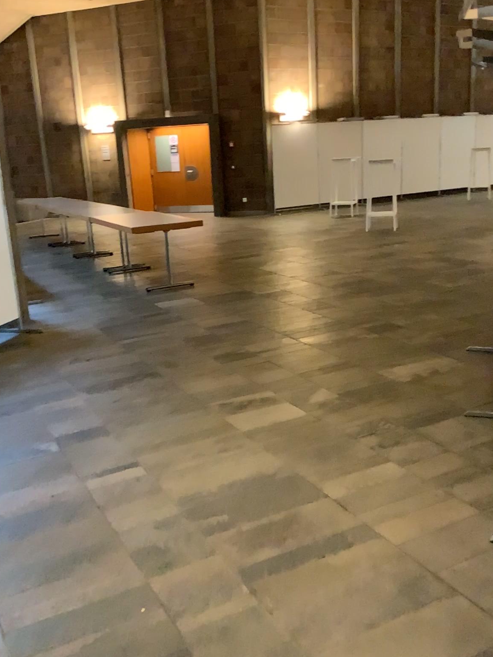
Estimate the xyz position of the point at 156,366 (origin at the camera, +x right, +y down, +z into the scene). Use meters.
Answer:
(-0.64, 0.27, 4.84)

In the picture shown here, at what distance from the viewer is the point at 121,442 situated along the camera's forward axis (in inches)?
143

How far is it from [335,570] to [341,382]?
1.98m

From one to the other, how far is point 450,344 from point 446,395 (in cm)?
97

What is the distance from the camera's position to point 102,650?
83.3 inches

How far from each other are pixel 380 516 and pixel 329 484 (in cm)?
34

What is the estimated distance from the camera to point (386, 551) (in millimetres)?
2548

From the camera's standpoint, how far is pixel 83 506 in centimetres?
299

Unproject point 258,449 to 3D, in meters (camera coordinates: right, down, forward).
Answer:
(0.06, 0.62, 3.48)

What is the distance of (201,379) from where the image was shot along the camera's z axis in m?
4.55

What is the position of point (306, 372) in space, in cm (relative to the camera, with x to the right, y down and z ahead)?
(40, 30, 455)

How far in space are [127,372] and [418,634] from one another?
303cm

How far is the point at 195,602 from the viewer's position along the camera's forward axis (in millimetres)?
2327

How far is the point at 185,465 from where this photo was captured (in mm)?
3342

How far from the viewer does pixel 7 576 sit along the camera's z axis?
8.25ft

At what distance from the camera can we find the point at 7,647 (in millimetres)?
2147
